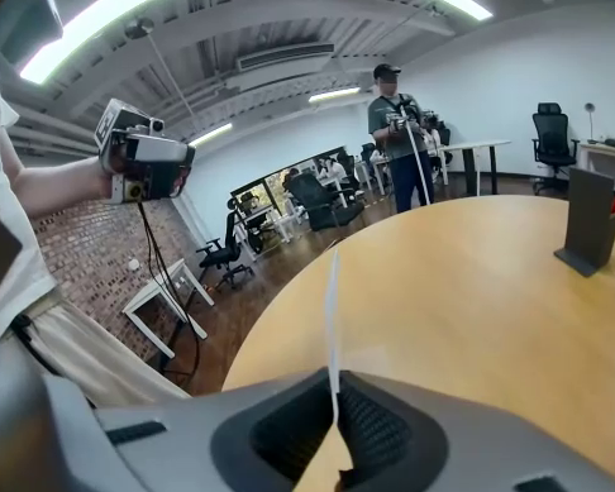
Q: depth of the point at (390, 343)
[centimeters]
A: The point at (390, 343) sits 22.4 centimetres from the camera.
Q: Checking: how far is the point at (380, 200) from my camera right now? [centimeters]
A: Measured from the camera, the point at (380, 200) is 375.5 centimetres away.
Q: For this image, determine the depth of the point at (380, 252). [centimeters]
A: Looking through the camera, the point at (380, 252) is about 45.5 centimetres away.
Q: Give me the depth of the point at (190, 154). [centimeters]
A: The point at (190, 154) lies at roughly 22.7 centimetres from the camera.
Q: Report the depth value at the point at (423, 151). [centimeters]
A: Seen from the camera, the point at (423, 151) lies at a depth of 143.9 centimetres.
